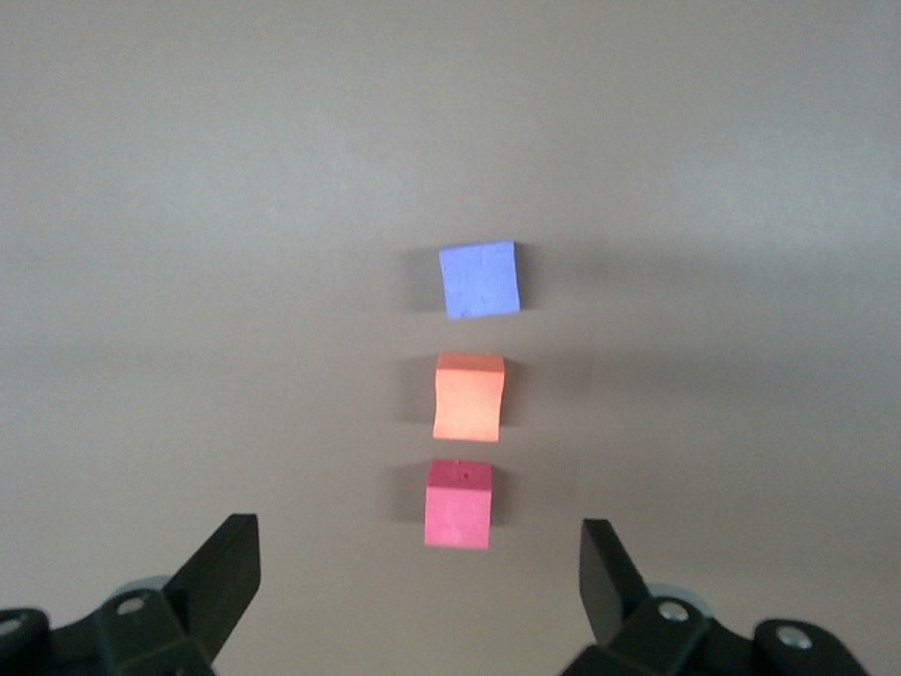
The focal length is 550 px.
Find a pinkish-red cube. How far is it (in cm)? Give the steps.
Location: (458, 493)
Opposite edges: (456, 546), (460, 460)
Size in pixels = sqrt((460 - 456)**2 + (546 - 460)**2) = 86 px
Real size ~ 8.1 cm
Depth = focal length * real size / size in pixels = 550 * 8.1 / 86 = 51.8 cm
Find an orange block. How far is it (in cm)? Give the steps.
Location: (468, 379)
Opposite edges: (467, 439), (470, 354)
Size in pixels = sqrt((470 - 467)**2 + (439 - 354)**2) = 85 px
Real size ~ 7.7 cm
Depth = focal length * real size / size in pixels = 550 * 7.7 / 85 = 49.8 cm
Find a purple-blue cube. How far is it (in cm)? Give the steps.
Location: (476, 271)
Opposite edges: (444, 284), (515, 276)
Size in pixels = sqrt((515 - 444)**2 + (284 - 276)**2) = 71 px
Real size ~ 6.0 cm
Depth = focal length * real size / size in pixels = 550 * 6.0 / 71 = 46.5 cm
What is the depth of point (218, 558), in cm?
12.5
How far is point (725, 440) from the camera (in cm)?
53.5
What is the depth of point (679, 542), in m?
0.560
